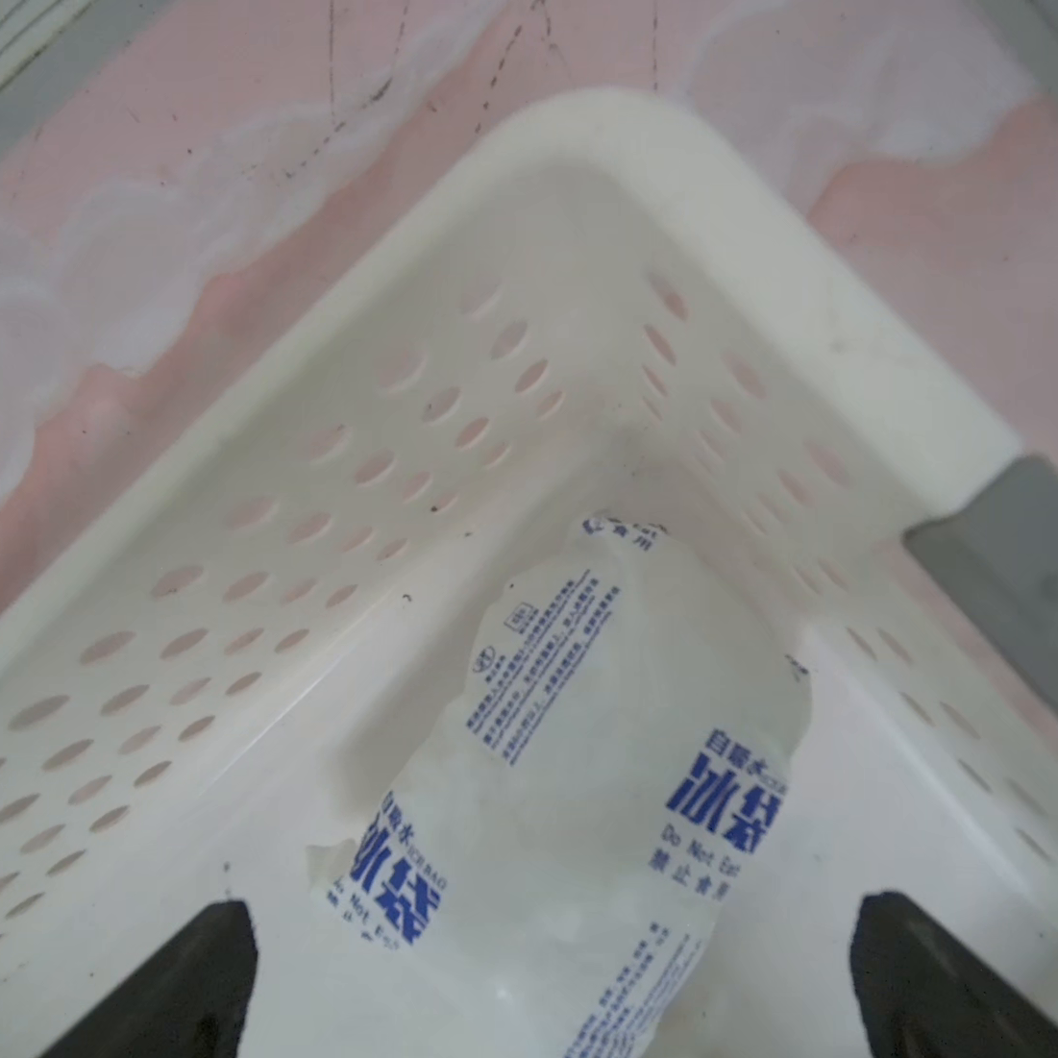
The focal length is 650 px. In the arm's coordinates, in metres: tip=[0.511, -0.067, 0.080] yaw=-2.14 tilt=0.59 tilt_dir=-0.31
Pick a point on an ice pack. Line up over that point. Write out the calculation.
Ice pack: pixel (593, 779)
Where the gripper would land: (570, 880)
Gap right in the picture ≈ 0.004 m
Gap up in the picture ≈ 0.016 m
Picture right, in the arm's axes = (cos(yaw), sin(yaw)) = (cos(-2.14), sin(-2.14)) = (-0.539, -0.842)
Picture up, in the arm's axes = (-sin(yaw), cos(yaw)) = (0.842, -0.539)
Move = gap right · picture right + gap up · picture up = 0.004 · (-0.539, -0.842) + 0.016 · (0.842, -0.539) = (0.011, -0.012) m
New position = tip + move = (0.511, -0.067) + (0.011, -0.012) = (0.522, -0.079) m
Distance to move = √(0.011² + (-0.012)²) = 0.016 m
Lined up already (within 0.02 m)? 0.016 < 0.02, so yes
